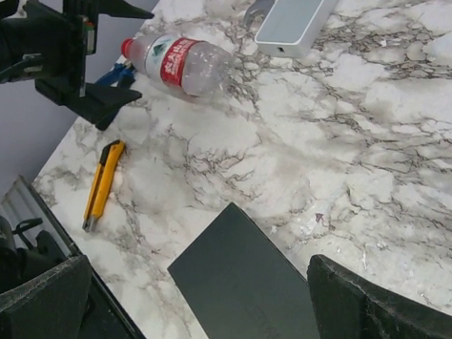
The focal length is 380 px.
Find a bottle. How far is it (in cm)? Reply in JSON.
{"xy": [193, 67], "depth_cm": 45.8}
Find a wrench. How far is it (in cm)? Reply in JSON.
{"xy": [260, 8], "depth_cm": 50.1}
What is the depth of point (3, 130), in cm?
66.9
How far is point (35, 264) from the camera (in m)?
0.482
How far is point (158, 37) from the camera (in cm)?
50.1
